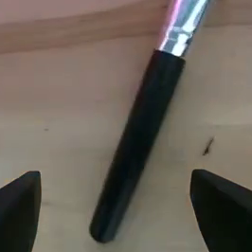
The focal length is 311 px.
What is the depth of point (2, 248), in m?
0.072
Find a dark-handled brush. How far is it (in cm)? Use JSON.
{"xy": [147, 136], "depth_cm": 11.2}
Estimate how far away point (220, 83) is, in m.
0.113
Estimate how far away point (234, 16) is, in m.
0.110
